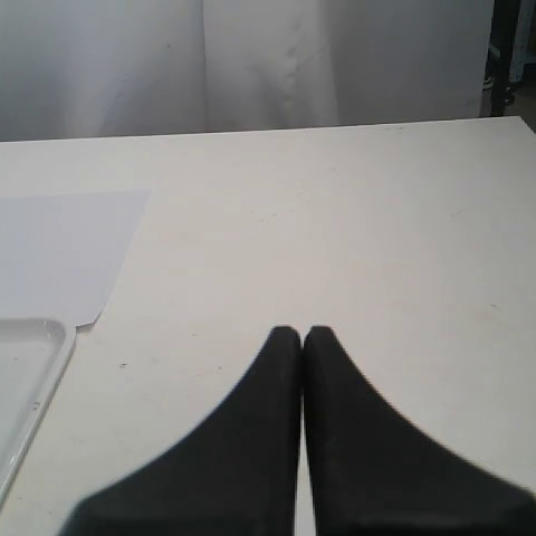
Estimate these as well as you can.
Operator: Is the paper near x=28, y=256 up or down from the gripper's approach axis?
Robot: down
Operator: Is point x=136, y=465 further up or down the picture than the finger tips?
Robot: down
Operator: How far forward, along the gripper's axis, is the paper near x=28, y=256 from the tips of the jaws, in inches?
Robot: 13.5 in
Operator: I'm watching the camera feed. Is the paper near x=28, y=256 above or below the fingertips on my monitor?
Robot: above
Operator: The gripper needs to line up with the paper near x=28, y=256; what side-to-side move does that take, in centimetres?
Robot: left 22.5 cm
